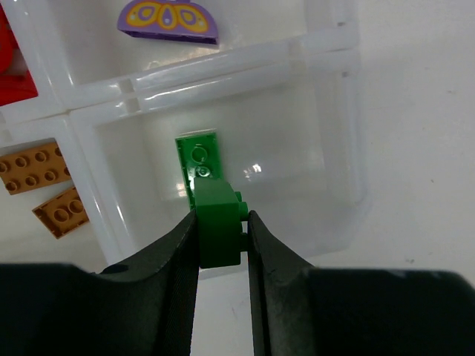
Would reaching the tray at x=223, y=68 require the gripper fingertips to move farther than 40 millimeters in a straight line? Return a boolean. true
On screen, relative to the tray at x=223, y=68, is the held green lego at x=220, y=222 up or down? down
